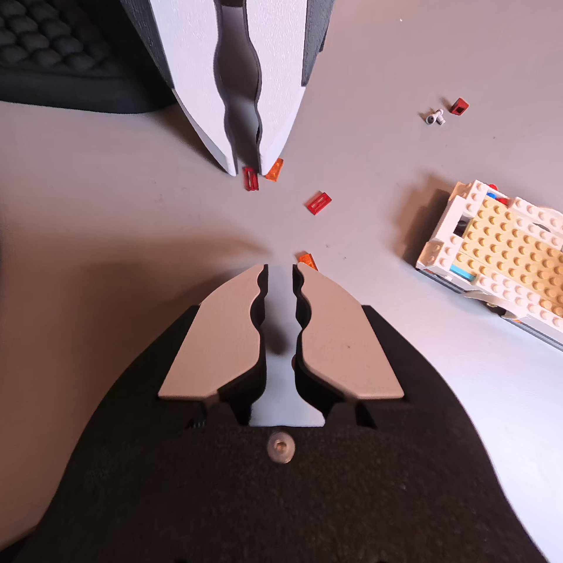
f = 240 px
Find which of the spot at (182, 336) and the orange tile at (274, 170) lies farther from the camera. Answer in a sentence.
Of the spot at (182, 336) and the orange tile at (274, 170), the camera is farther from the orange tile at (274, 170).
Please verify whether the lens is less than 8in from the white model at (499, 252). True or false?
true
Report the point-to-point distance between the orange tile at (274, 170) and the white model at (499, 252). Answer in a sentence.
Taking depth into account, the orange tile at (274, 170) and the white model at (499, 252) are 6.1in apart.
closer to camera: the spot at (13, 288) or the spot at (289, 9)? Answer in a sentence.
Between the spot at (289, 9) and the spot at (13, 288), the nearer to the camera turns out to be the spot at (289, 9).
